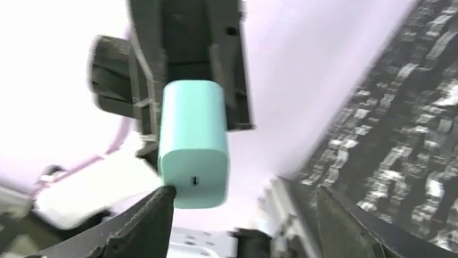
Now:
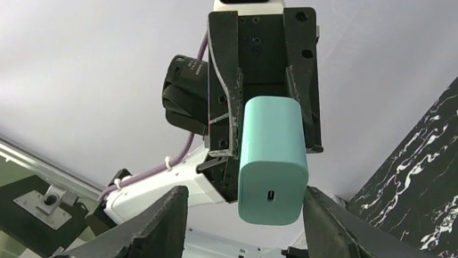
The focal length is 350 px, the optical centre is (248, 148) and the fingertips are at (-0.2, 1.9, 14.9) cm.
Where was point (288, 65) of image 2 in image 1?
[211, 43]
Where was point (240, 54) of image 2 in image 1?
[163, 32]
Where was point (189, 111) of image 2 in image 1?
[121, 93]
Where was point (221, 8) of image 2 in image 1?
out of view
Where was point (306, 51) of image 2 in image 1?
[230, 28]
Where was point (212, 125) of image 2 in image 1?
[143, 108]
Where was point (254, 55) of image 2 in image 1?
[177, 34]
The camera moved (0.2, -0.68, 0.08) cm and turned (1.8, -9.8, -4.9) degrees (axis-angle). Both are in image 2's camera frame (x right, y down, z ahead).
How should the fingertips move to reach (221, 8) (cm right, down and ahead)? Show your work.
Same point in image 1: out of view, so can't triangulate
Depth by eye ≈ 26.3 cm
Right of the camera = (x − centre x) × depth / focal length = (221 − 248) × 26.3 / 350 = -2.0 cm
Down from the camera = (y − centre y) × depth / focal length = (8 − 148) × 26.3 / 350 = -10.5 cm
Offset = (right, down, depth) − fingertips = (-2.0, -10.5, 26.3) − (-0.2, 1.9, 14.9) = (-1.8, -12.4, 11.4) cm
Between the fingers? no
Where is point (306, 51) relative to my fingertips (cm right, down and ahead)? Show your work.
Same point in image 1: (230, 28)
Lens distortion: small
Corrected for the turn = (230, 28) rotated by (-1.8, 9.8, 4.9) degrees = (300, 41)
Disparity in y = 41 − 51 = -10 px
Pixels from centre = 41 − 148 = -107 px
Depth = (focal length × move down − pixels from centre × move ahead) / disparity = (350 × (-0.68) − (-107) × 0.08) / (-10) = (-238 − (-8.56)) / (-10) = -229.44 / (-10) = 22.9 cm
Right of the camera = (x − centre x) × depth / focal length = (306 − 248) × 22.9 / 350 = 3.8 cm
Down from the camera = (y − centre y) × depth / focal length = (51 − 148) × 22.9 / 350 = -6.3 cm
Offset = (right, down, depth) − fingertips = (3.8, -6.3, 22.9) − (-0.2, 1.9, 14.9) = (4.0, -8.2, 8.0) cm
Between the fingers? no
